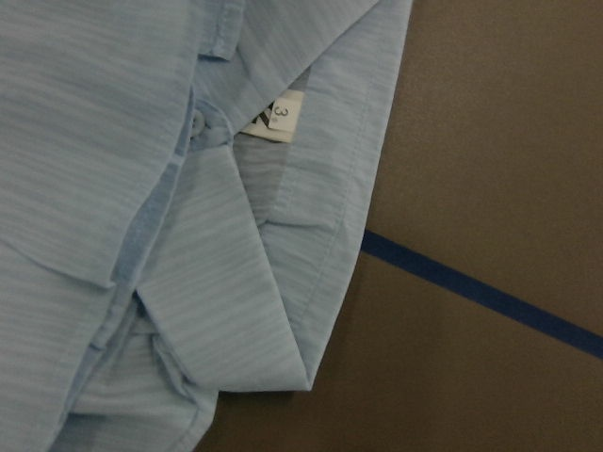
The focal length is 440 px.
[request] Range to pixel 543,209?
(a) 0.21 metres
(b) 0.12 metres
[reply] a
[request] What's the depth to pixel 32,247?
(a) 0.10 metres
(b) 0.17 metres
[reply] b
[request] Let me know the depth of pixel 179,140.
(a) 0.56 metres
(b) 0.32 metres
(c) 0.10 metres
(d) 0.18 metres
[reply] d
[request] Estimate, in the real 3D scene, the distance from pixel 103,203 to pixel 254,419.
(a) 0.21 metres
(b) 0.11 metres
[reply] b
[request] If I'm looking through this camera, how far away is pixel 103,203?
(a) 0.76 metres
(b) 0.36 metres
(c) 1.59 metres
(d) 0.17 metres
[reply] d
